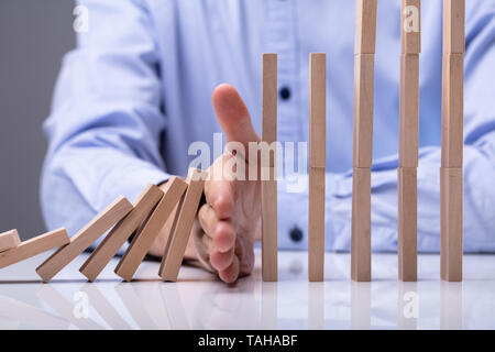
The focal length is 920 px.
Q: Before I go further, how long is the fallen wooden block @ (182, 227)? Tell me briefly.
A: Approximately 0.07 m.
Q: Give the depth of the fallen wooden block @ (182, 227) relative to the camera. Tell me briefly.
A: 0.60 m.
